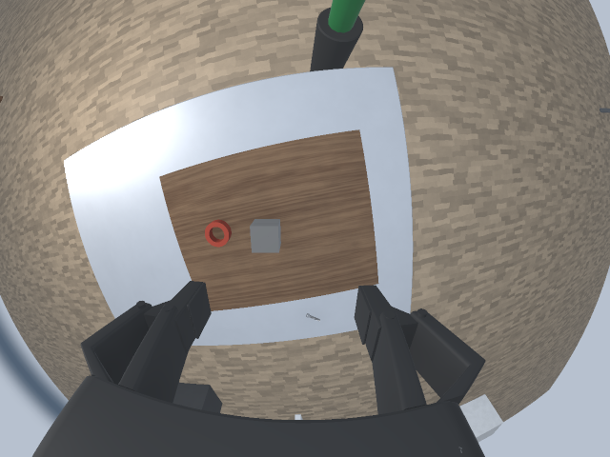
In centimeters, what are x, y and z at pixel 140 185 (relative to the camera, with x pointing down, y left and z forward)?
(-9.4, 35.7, 43.2)

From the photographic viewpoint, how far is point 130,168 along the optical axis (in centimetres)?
42.0

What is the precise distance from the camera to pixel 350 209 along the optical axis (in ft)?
1.512

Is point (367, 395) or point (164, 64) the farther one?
point (367, 395)

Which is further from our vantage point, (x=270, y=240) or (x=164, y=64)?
(x=164, y=64)

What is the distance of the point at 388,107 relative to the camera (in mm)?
405

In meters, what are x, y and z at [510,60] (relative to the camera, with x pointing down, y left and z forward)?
(-1.056, -1.289, 0.841)

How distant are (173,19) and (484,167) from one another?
1855mm

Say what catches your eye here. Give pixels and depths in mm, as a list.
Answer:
- cube (265, 236): 419 mm

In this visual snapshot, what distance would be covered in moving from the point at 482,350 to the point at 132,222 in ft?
7.895

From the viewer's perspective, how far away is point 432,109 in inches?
37.94

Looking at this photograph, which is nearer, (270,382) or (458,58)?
(458,58)

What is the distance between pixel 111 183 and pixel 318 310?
1.884 ft

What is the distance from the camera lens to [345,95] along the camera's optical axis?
399mm

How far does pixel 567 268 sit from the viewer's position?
130.2 cm

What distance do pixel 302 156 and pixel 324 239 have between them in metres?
0.167

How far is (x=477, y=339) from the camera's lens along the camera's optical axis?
141.4 cm

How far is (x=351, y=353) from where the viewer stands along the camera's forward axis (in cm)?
136.0
